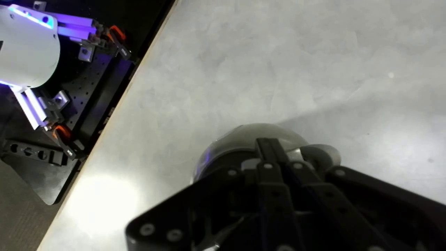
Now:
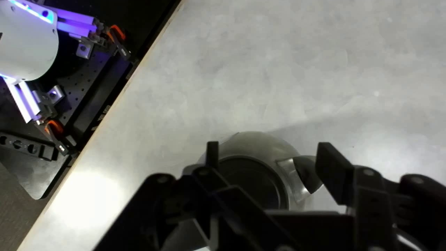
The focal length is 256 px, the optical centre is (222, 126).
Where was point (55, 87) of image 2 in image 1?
[60, 92]
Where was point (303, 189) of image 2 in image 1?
moved
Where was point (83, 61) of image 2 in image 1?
[85, 64]
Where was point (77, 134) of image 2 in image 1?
[84, 138]
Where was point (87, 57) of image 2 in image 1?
[89, 60]
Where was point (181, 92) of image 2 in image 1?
[184, 88]
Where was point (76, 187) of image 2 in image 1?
[86, 191]
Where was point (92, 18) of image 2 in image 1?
[91, 20]
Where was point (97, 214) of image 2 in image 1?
[108, 217]
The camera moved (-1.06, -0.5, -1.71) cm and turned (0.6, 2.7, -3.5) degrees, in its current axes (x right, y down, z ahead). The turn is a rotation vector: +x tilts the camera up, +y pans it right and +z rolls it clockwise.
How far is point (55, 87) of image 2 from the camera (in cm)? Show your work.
Same point in image 1: (60, 92)
Lens distortion: small
Corrected for the turn = (60, 92) rotated by (-0.6, -2.7, 3.5) degrees = (45, 83)
Disparity in x = 45 - 55 = -10 px
Pixels from centre = 45 - 222 = -177 px
Depth = (focal length * move right - pixels from centre * move ahead) / disparity = (256 * (-1.06) - (-177) * (-1.71)) / (-10) = (-271.36 - 302.67) / (-10) = -574.03 / (-10) = 57.4 cm
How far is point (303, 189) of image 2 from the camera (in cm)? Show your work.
Same point in image 1: it moved, so can't triangulate
Depth: about 19.3 cm
